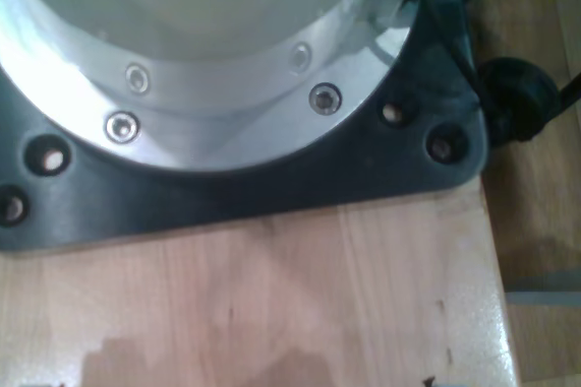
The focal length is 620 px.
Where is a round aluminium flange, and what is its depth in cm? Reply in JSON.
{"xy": [214, 97], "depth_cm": 11.7}
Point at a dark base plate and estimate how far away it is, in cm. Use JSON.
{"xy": [235, 202], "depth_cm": 16.1}
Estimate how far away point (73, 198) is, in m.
0.172
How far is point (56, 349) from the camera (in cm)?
17.2
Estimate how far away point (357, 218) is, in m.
0.179
